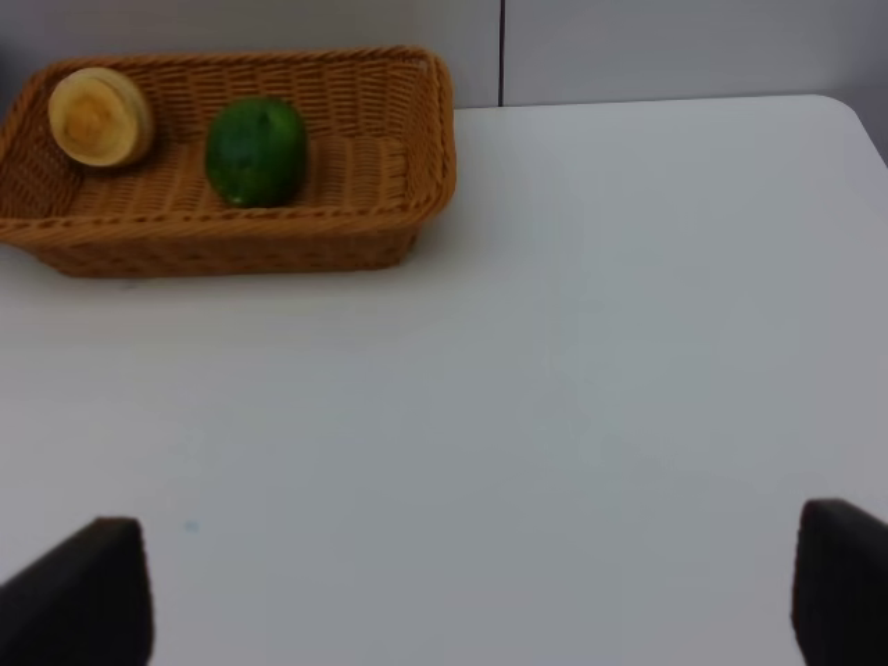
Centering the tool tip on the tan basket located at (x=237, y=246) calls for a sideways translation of 13 centimeters to the left.
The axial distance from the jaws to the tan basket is 40 centimeters.
